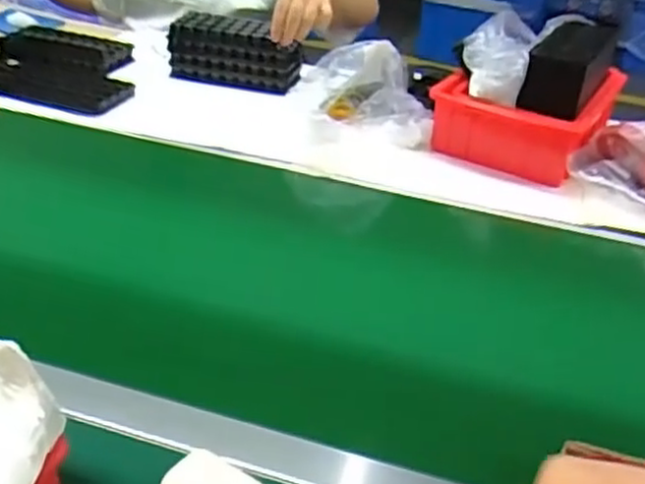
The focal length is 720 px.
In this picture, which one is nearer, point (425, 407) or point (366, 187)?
point (366, 187)

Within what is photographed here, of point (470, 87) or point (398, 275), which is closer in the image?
point (470, 87)

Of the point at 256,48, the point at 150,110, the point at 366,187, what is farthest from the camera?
the point at 256,48

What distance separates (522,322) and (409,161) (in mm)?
306

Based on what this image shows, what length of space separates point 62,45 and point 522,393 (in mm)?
924

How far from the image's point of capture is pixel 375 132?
0.958 metres

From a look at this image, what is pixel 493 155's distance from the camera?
3.141ft

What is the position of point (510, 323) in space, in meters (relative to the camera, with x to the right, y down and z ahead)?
(0.281, 0.121, 1.059)

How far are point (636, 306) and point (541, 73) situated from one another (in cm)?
33.8

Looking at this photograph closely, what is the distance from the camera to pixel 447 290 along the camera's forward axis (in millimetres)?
1090

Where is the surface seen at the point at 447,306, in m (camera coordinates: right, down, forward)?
(0.192, 0.099, 1.090)

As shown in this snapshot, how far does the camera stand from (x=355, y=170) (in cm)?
91.2

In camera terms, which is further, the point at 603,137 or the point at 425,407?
the point at 425,407

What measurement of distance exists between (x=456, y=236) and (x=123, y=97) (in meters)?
0.536

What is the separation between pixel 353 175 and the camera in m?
0.907

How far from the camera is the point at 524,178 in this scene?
939 millimetres

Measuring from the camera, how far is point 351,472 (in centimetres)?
54.8

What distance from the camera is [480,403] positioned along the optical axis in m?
1.069

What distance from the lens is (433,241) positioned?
1088 millimetres

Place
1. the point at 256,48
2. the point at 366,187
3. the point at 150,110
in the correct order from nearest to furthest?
the point at 366,187
the point at 150,110
the point at 256,48

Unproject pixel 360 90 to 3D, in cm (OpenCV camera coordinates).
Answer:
(5.5, -21.7, 102.9)

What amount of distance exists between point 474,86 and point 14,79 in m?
0.697

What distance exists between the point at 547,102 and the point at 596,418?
17.35 inches
